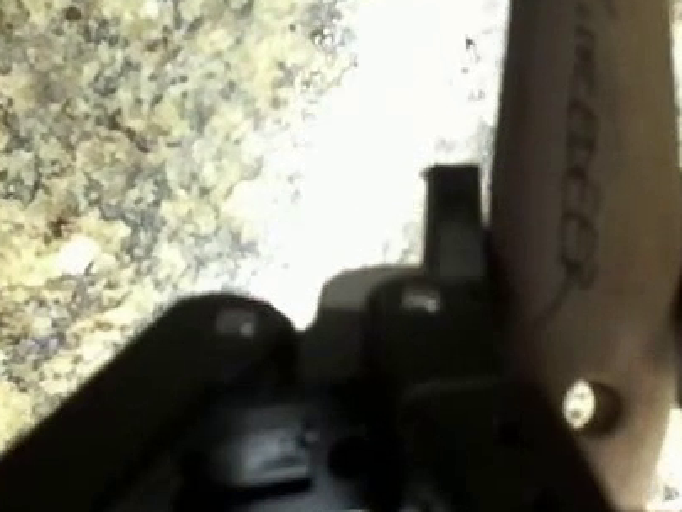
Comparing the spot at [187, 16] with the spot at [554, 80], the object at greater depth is the spot at [187, 16].
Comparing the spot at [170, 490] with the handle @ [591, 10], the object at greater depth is the handle @ [591, 10].
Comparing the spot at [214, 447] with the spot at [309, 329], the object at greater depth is the spot at [309, 329].
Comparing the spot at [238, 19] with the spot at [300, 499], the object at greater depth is the spot at [238, 19].
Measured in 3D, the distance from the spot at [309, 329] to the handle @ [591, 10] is 5 centimetres.
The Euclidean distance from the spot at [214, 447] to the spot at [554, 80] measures 6 centimetres.
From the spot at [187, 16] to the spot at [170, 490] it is 31 centimetres.
